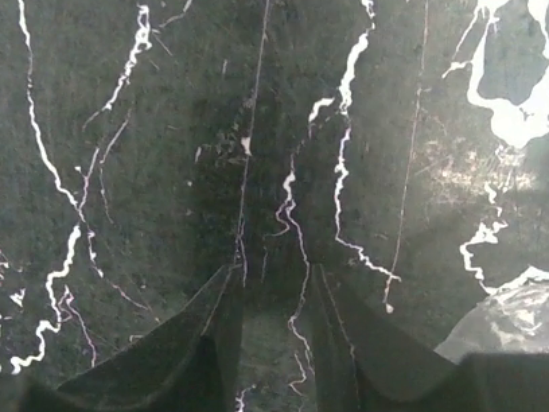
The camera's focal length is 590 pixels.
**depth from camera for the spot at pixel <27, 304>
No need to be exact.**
0.17 metres

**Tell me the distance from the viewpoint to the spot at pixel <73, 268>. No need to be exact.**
0.16 metres

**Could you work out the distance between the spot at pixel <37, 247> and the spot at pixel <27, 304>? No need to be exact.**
0.02 metres

